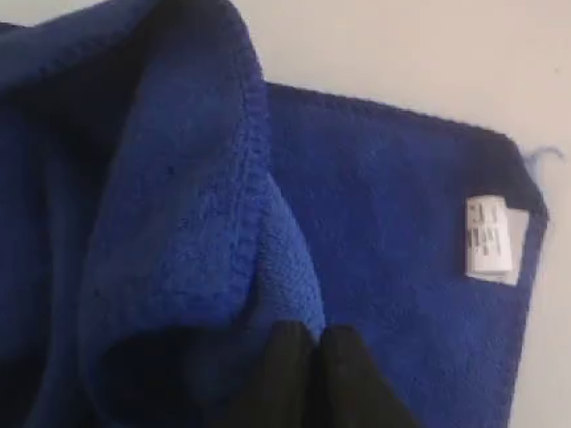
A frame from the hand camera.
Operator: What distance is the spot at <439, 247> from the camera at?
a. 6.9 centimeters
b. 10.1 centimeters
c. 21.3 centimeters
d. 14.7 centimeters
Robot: c
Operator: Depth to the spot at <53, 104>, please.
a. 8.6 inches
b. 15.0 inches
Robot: a
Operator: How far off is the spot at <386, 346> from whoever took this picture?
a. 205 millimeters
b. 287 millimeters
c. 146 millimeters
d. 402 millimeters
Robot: a
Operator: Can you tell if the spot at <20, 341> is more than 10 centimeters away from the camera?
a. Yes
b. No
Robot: a
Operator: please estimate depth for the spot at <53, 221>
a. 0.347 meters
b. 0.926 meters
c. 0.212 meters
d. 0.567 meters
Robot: c
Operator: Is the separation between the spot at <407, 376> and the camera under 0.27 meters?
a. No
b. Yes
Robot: b
